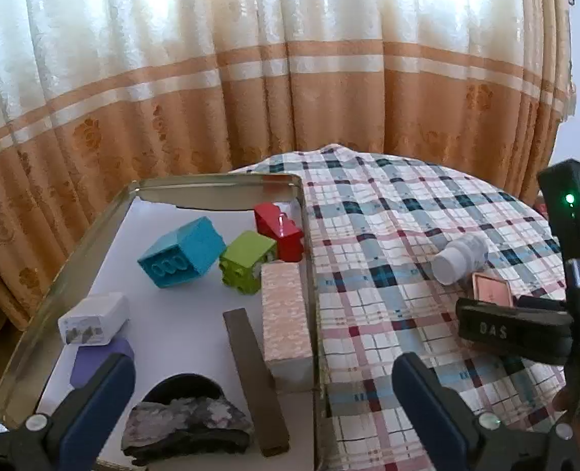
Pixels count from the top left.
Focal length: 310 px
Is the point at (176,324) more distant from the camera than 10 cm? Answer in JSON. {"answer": true}
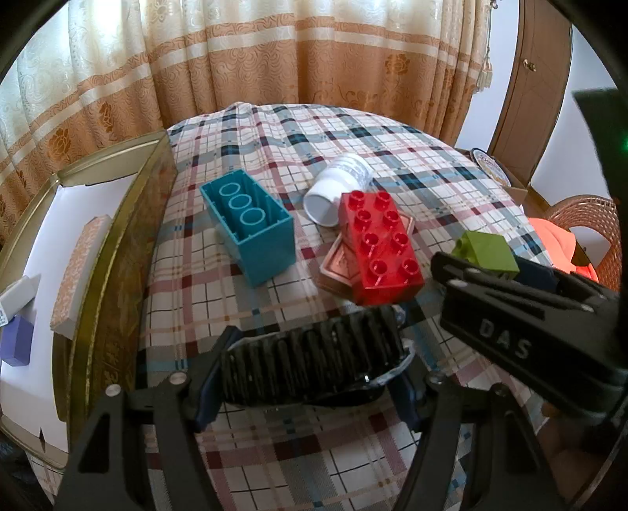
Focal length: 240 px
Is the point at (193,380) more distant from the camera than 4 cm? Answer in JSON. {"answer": true}
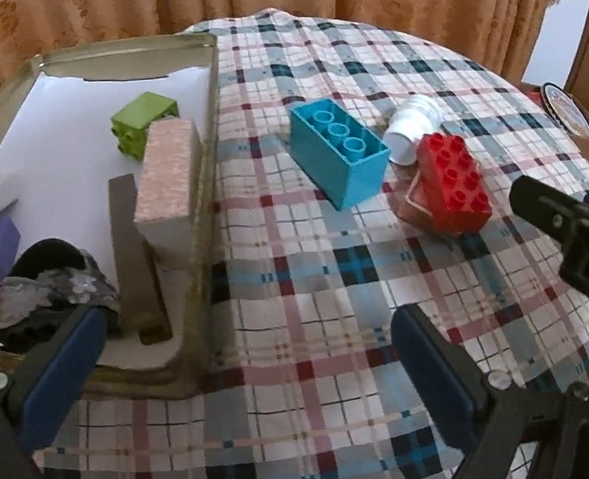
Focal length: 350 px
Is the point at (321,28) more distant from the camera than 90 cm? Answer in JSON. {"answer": false}
